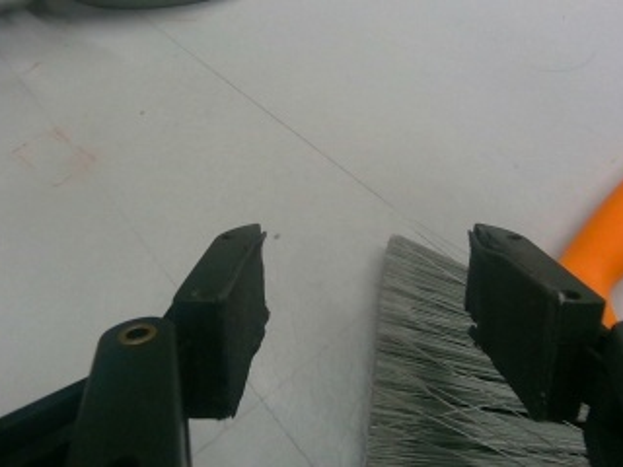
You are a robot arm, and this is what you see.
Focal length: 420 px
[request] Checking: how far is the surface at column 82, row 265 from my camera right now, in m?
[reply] Approximately 0.179 m
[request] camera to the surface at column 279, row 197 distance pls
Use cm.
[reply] Approximately 19.4 cm
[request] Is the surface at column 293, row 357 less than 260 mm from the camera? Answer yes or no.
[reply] Yes
